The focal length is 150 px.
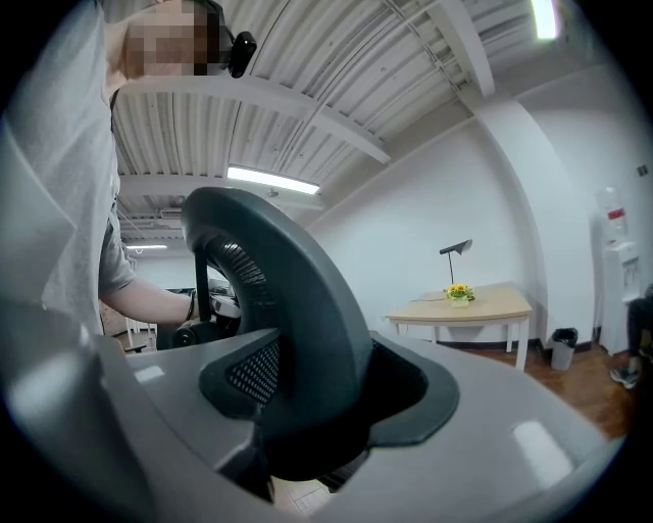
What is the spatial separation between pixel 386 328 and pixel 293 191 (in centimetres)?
290.8

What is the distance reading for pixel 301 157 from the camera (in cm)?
207.4

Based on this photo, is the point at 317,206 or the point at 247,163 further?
the point at 317,206

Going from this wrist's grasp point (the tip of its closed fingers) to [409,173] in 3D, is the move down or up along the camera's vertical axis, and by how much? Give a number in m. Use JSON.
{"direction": "up", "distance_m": 1.174}

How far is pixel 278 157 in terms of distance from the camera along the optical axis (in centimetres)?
197.3

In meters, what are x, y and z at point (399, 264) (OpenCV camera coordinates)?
(0.993, 0.120, 2.043)

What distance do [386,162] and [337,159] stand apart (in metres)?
0.77

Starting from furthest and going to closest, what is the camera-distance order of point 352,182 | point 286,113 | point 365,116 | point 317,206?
1. point 317,206
2. point 352,182
3. point 365,116
4. point 286,113

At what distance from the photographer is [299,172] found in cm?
238.9

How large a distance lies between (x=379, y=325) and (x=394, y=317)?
4.654 ft

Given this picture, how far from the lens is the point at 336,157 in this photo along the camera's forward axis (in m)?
2.18

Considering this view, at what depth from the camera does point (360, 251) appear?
2616 mm

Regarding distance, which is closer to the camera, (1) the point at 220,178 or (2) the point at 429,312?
(2) the point at 429,312

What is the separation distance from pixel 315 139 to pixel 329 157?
429 mm

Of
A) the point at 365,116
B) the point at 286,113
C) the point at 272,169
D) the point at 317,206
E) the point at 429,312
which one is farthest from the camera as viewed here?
the point at 317,206

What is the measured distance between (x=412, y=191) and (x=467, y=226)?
826 mm

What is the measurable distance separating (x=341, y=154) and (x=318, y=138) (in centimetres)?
48.2

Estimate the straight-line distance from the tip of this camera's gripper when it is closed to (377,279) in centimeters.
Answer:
240.3

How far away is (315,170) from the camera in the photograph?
2407 mm

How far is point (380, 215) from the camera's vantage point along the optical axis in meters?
2.26

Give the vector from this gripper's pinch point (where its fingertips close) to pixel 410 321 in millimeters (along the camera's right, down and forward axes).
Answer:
(595, 418, 872)

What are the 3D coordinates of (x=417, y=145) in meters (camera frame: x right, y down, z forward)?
(1.153, -1.419, 1.578)

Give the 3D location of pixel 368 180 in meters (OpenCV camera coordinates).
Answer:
(0.640, -1.193, 2.267)

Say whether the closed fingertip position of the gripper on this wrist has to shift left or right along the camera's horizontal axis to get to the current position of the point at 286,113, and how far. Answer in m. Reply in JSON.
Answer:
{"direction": "left", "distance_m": 0.391}

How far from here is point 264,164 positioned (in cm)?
205.2

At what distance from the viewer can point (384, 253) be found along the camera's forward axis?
2244 millimetres
